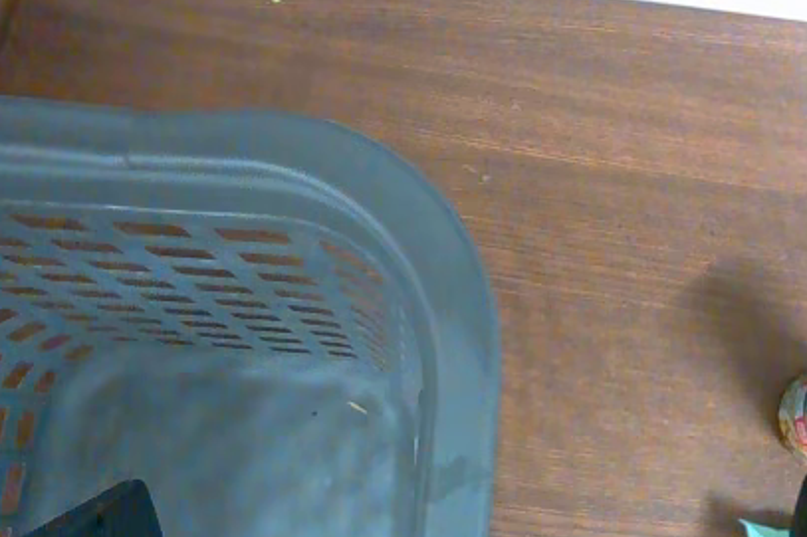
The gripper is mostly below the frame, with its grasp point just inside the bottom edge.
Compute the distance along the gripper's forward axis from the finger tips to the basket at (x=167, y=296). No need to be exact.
Around 20 centimetres forward.
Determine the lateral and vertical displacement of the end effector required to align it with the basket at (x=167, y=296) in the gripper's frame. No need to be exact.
Move the gripper 15 centimetres to the left and 6 centimetres down.
